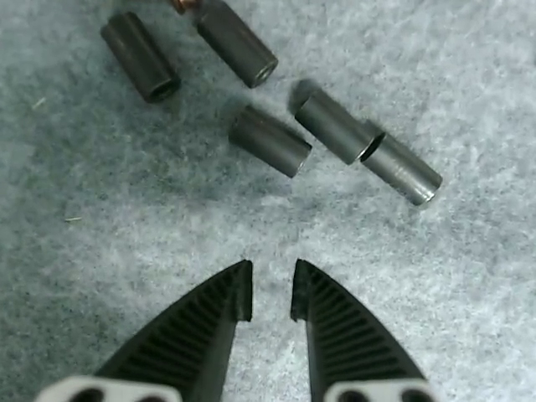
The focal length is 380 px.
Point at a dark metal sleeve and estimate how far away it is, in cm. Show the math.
Pixel: (129, 39)
Edge pixels: (123, 67), (157, 45)
Size in the image = sqrt((157 - 123)**2 + (67 - 45)**2) = 40 px
Physical size ~ 1.7 cm
Depth = focal length * physical size / size in the image = 380 * 1.7 / 40 = 16.1 cm
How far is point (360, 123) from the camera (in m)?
0.17
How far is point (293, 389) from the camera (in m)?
0.18
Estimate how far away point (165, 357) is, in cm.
8.4
